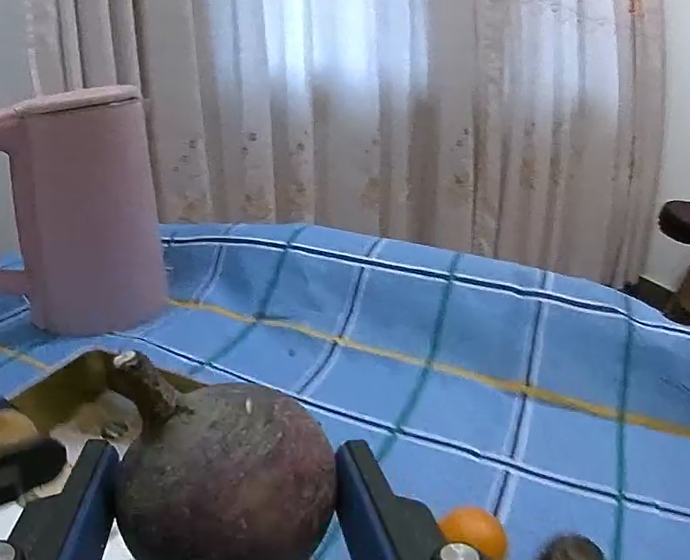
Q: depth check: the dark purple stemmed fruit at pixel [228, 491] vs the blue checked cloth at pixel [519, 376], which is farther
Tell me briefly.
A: The blue checked cloth, by depth.
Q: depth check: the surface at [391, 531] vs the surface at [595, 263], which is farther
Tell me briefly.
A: The surface at [595, 263], by depth.
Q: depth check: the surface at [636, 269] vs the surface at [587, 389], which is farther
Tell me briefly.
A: The surface at [636, 269], by depth.
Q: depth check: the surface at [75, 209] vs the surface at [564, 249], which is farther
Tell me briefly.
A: The surface at [564, 249], by depth.
